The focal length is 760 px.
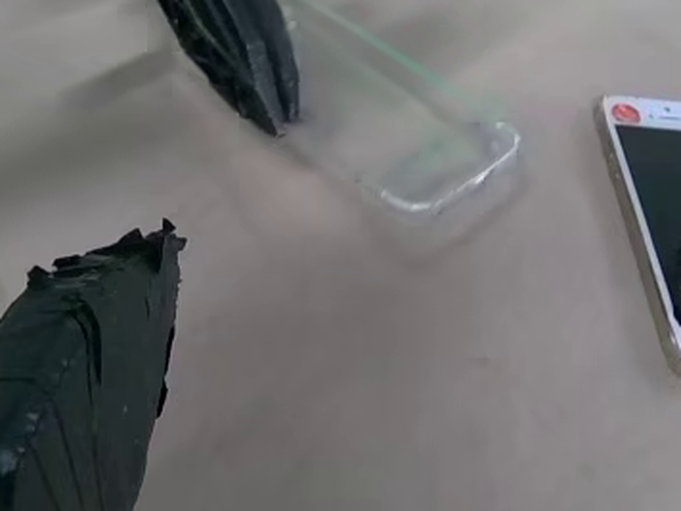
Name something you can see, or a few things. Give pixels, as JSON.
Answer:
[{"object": "clear plastic phone case", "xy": [398, 121]}]

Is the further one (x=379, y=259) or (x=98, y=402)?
(x=379, y=259)

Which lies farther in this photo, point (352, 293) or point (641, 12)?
point (641, 12)

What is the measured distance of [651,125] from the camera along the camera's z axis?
0.269 metres

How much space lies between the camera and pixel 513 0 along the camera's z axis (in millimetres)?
310

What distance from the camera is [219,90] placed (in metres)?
0.252

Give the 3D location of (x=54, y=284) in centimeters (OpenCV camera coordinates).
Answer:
(-2.9, 0.3, 7.8)

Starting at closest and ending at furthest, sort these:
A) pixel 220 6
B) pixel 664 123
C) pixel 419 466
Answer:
pixel 419 466
pixel 220 6
pixel 664 123

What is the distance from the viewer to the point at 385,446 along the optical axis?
19.4 cm

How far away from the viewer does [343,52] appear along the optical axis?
27.5cm

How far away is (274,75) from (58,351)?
18.3 centimetres

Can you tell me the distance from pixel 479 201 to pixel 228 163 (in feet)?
0.266

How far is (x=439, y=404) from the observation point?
202 millimetres

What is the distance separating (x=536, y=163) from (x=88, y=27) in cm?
16.6

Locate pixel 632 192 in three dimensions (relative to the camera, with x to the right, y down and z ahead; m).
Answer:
(0.097, -0.021, 0.249)

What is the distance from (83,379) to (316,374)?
0.136 metres

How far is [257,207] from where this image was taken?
232mm

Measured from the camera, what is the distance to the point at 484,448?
196mm
